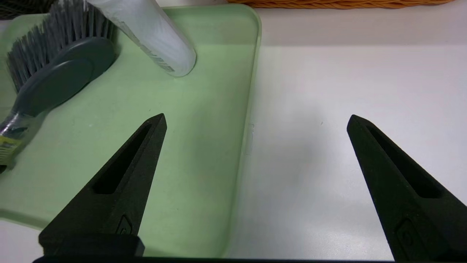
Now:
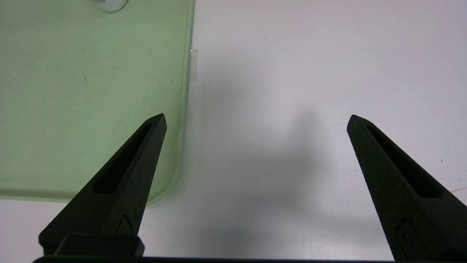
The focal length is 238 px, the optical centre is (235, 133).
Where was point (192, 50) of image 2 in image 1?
[249, 124]
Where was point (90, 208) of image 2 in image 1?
on the gripper
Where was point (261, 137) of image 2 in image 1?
[309, 221]
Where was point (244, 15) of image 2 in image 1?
[302, 95]
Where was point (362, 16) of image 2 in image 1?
[423, 110]
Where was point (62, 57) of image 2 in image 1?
[131, 113]
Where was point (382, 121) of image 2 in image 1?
hidden
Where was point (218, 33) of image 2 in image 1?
[275, 109]
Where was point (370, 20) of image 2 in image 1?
[431, 115]
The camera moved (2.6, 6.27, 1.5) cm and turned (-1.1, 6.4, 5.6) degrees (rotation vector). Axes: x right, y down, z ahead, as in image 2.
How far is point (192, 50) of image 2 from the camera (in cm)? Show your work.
Same point in image 1: (249, 124)
Lens distortion: small
Without the rotation = (249, 124) rotated by (1.1, -6.4, -5.6) degrees = (221, 119)
Disparity in y = 119 - 50 = 69 px
Pixels from centre = 119 - 133 = -14 px
Depth = (focal length · move down - pixels from centre · move ahead) / disparity = (238 · 6.27 - (-14) · 1.5) / 69 = (1492.26 - (-21)) / 69 = 1513.26 / 69 = 21.9 cm
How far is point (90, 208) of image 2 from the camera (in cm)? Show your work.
Same point in image 1: it moves with the camera, so can't triangulate
Depth ≈ 6.7 cm
